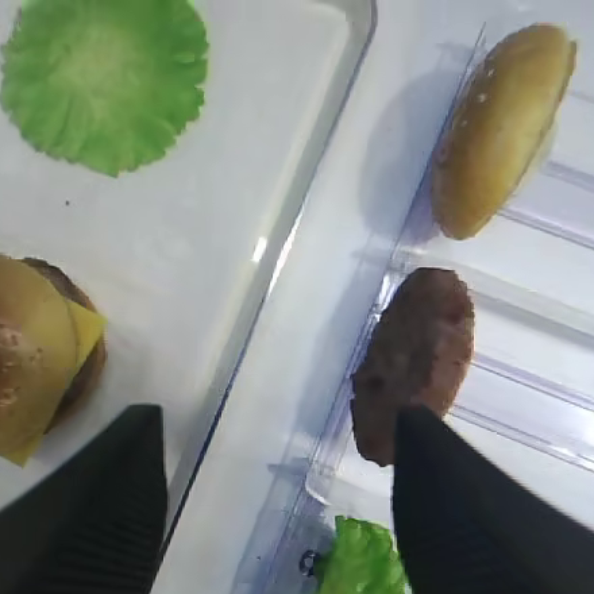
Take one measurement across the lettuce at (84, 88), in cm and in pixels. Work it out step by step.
Actual size ≈ 11.3 cm
Edges: (0, 88), (201, 88)
Size in pixels = 201 − 0 = 201 px
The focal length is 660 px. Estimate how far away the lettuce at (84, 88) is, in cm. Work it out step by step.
Distance = focal length × actual size / size in pixels = 660 × 11.3 / 201 = 37.1 cm
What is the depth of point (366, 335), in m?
0.35
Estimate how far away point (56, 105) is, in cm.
36.6
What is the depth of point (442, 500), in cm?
9.2
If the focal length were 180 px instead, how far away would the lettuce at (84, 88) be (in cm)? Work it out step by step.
Distance = focal length × actual size / size in pixels = 180 × 11.3 / 201 = 10.1 cm
